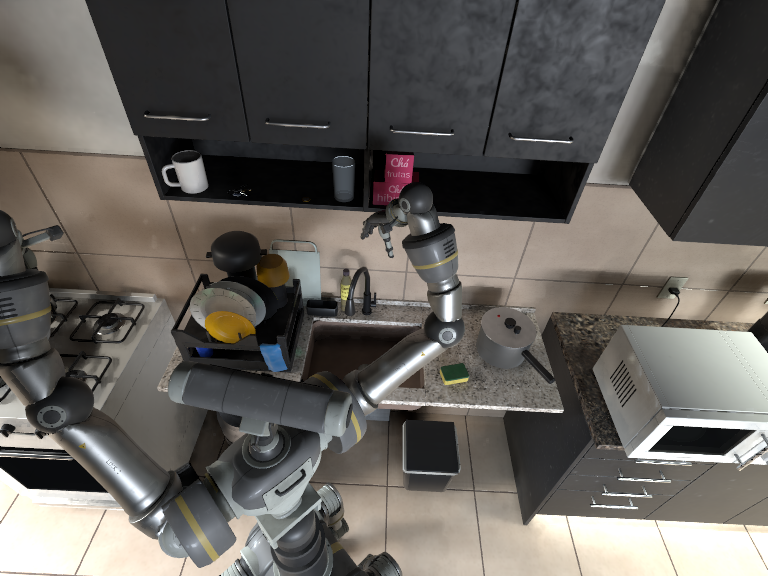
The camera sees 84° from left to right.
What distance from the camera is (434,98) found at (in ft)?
3.310

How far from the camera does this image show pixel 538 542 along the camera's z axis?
204.0 centimetres

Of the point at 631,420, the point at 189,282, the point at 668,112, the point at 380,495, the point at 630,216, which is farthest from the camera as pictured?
the point at 380,495

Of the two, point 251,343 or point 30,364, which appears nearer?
point 30,364

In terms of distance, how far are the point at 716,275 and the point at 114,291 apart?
100.04 inches

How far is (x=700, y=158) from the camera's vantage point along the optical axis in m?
1.119

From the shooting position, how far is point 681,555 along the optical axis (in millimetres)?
2030

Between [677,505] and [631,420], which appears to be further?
[677,505]

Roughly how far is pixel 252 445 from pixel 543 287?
136.9 cm

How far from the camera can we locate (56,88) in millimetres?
1305

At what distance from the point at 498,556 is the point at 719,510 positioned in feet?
3.254

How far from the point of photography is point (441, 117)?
103.9 centimetres

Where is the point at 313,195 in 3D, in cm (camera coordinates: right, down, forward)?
(-21.1, -27.6, 127.6)

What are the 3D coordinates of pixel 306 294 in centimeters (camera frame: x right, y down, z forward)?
(-32.9, 2.8, 181.3)

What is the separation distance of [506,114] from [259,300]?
0.968m

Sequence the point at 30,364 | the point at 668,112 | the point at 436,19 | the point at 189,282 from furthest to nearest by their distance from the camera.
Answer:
the point at 189,282 → the point at 668,112 → the point at 436,19 → the point at 30,364

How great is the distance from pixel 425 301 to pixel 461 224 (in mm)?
418

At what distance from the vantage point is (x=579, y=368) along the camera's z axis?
166.9cm

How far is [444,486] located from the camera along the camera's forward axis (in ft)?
6.970

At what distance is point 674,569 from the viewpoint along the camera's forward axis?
1987 mm

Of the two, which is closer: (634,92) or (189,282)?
(634,92)

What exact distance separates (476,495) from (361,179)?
1.719 m

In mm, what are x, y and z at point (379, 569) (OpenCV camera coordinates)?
(-16, 971, 1474)
